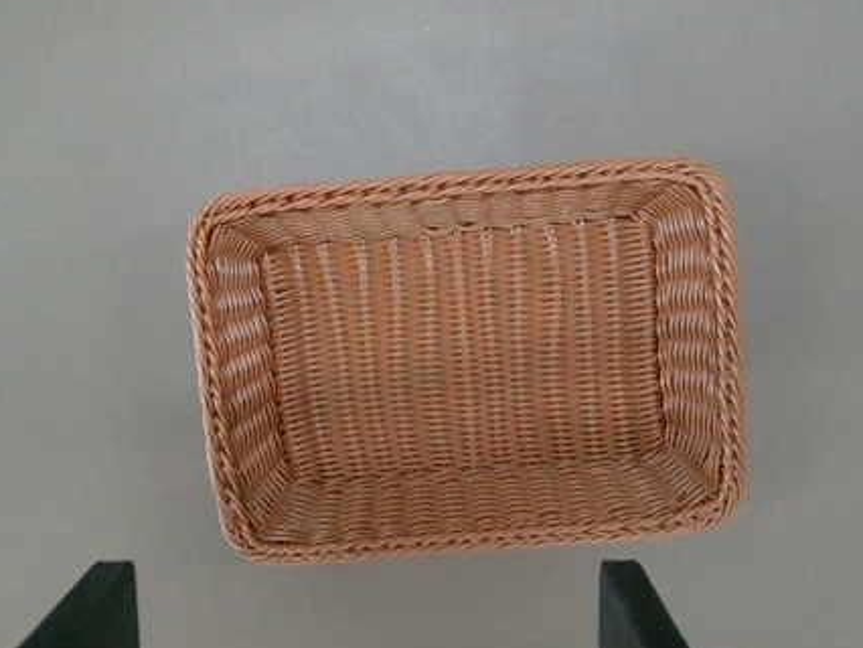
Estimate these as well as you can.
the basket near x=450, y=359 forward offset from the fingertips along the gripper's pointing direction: 0.39 meters.
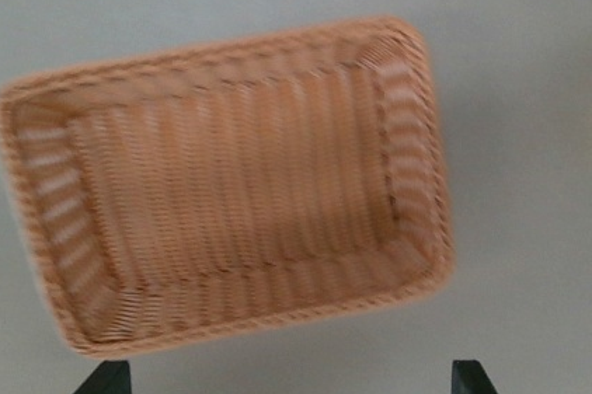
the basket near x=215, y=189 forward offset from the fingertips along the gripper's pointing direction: 0.34 meters.
